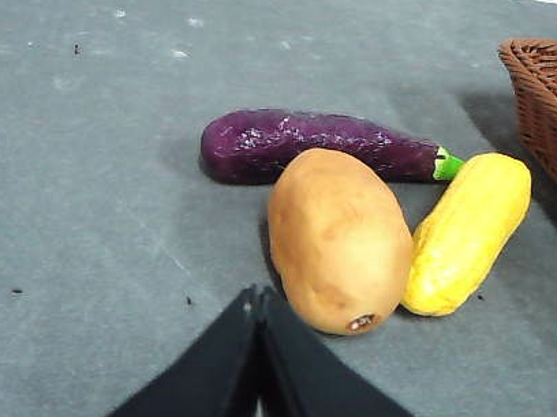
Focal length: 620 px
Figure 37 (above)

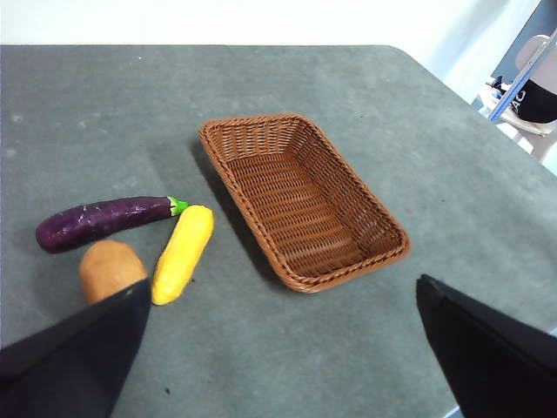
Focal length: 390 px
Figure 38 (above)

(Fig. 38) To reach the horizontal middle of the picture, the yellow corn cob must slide right.
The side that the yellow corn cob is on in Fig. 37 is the right.
